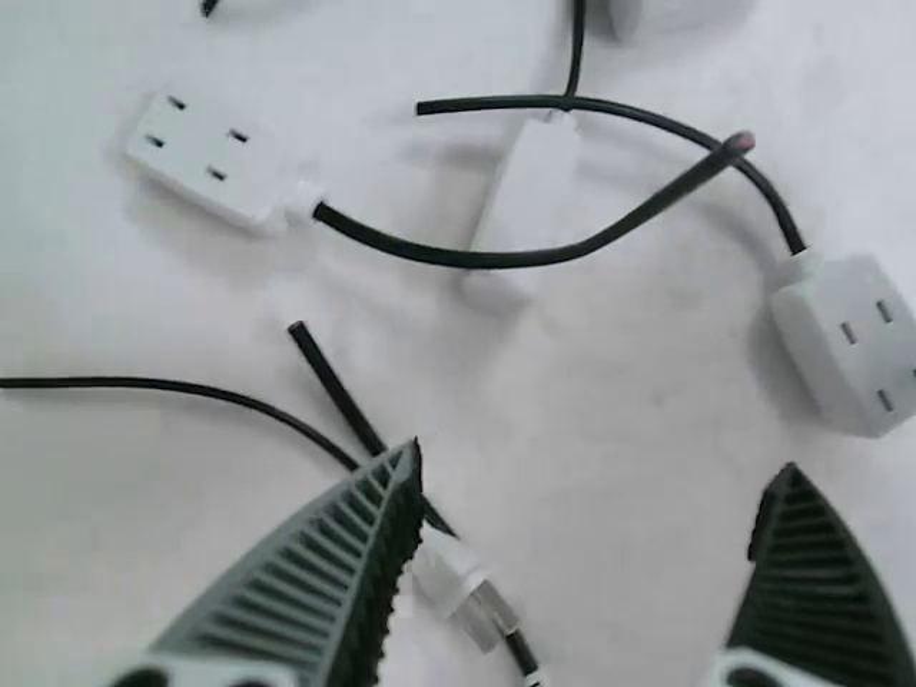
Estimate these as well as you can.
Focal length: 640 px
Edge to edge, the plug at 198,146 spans 3 cm.
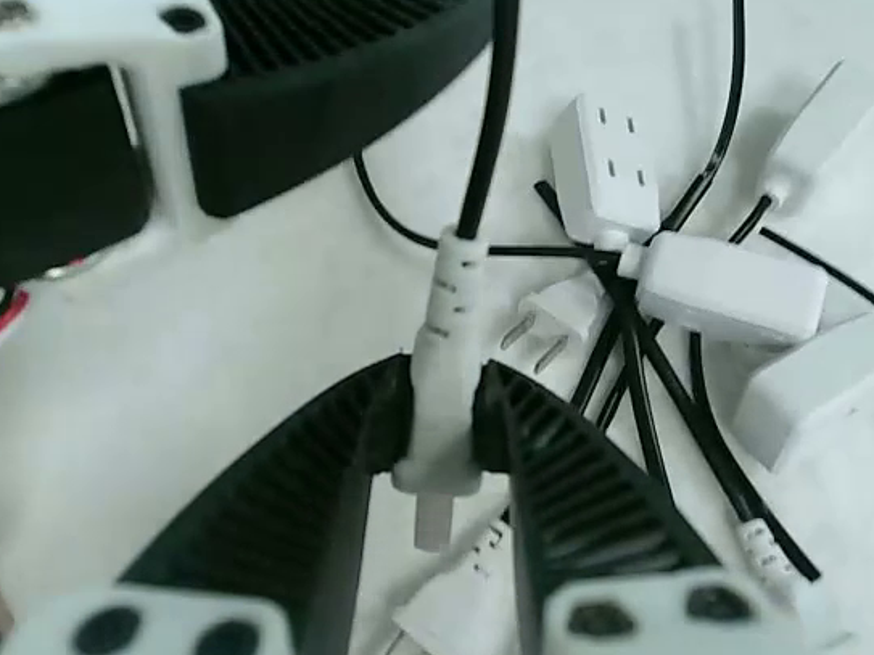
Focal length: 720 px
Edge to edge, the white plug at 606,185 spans 3 cm.
